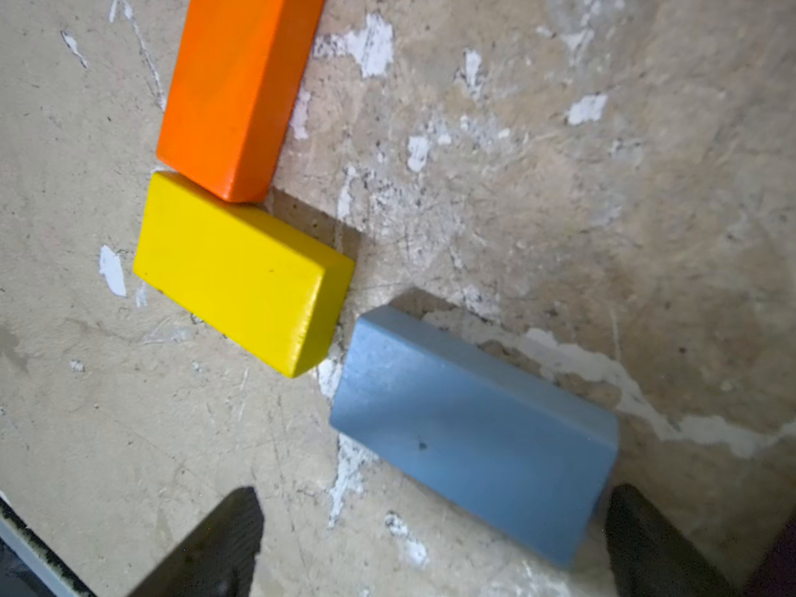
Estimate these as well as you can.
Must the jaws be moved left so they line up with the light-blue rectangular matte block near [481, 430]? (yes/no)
No
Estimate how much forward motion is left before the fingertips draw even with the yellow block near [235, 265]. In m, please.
0.04 m
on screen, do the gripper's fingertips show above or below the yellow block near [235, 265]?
Below
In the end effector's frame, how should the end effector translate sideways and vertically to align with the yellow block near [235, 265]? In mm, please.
Left 50 mm, then up 37 mm
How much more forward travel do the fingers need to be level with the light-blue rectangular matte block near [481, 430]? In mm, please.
6 mm
